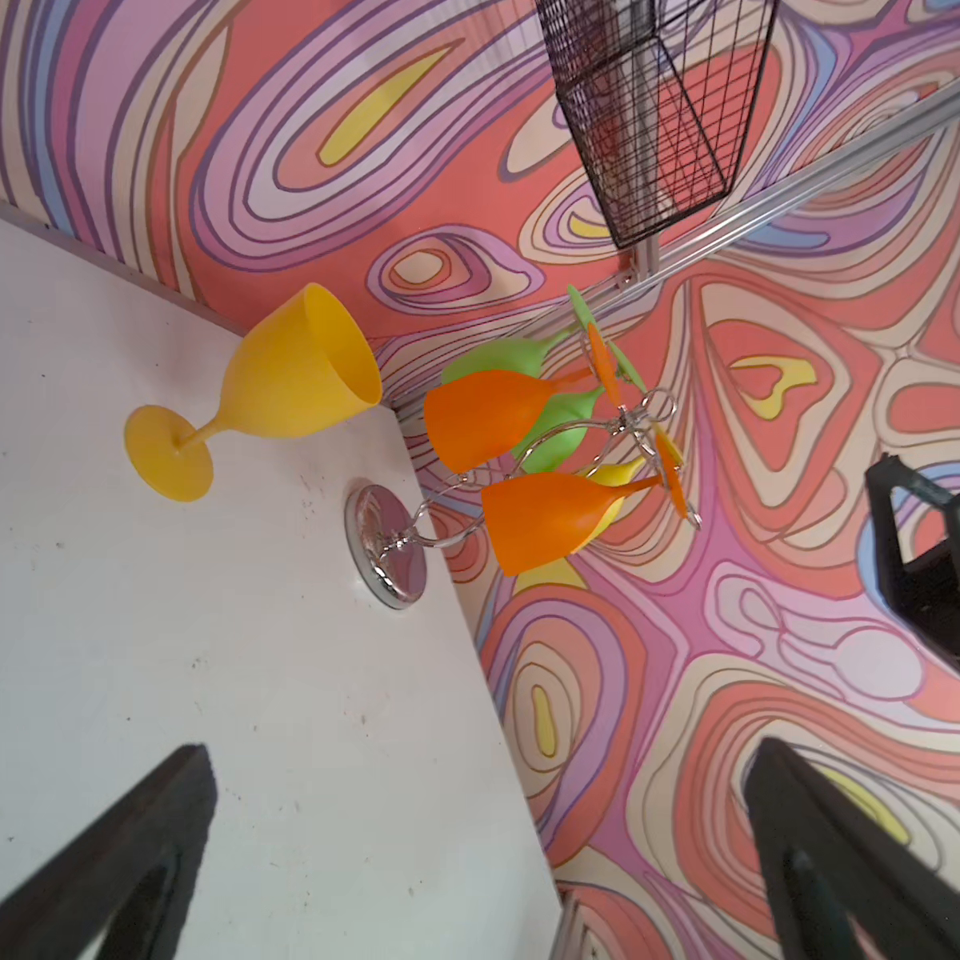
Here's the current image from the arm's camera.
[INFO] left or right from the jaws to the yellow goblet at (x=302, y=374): left
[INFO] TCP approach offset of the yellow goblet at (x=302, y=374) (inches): 10.6
